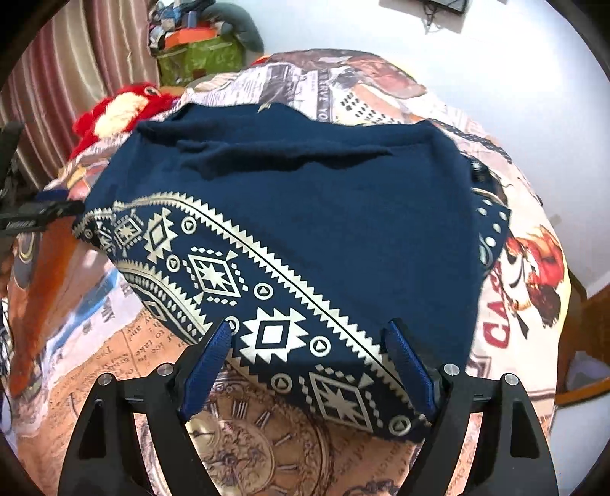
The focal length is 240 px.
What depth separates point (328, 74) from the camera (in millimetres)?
377

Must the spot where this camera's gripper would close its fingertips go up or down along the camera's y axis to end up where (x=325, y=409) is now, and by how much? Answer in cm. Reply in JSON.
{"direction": "down", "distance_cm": 4.5}

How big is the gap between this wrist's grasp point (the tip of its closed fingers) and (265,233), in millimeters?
63

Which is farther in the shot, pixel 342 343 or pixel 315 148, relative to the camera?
pixel 315 148

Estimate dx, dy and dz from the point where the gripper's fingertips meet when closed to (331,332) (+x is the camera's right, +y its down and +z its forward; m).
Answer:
(0.012, 0.003, -0.009)

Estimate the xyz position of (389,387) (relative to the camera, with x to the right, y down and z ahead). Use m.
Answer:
(0.042, 0.066, 0.100)

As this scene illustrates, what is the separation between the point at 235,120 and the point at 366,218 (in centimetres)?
16.7

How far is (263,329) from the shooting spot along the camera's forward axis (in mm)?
126

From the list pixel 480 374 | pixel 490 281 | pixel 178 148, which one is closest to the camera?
pixel 480 374

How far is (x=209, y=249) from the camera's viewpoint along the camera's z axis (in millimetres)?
148

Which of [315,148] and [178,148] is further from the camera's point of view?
[178,148]

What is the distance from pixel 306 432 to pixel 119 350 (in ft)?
0.566

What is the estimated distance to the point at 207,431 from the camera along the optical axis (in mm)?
116

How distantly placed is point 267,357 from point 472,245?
0.469ft

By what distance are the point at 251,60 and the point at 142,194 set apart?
1637 millimetres

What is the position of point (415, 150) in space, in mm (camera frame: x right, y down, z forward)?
(87, -86, 160)

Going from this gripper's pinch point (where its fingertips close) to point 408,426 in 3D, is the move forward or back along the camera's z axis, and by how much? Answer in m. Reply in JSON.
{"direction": "back", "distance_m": 0.039}

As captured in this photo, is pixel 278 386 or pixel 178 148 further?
pixel 178 148

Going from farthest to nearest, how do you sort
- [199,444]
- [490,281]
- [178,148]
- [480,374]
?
1. [178,148]
2. [490,281]
3. [480,374]
4. [199,444]

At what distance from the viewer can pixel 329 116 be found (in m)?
0.358

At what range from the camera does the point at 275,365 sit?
118 millimetres

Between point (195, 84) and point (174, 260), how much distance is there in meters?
0.927

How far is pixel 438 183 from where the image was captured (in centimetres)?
14.5

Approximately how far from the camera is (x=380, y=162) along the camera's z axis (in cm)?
16.1

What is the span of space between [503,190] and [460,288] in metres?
0.266

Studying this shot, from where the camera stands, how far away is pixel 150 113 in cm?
37.3

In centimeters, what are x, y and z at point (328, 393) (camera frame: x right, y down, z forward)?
(1.1, 7.2, 10.8)
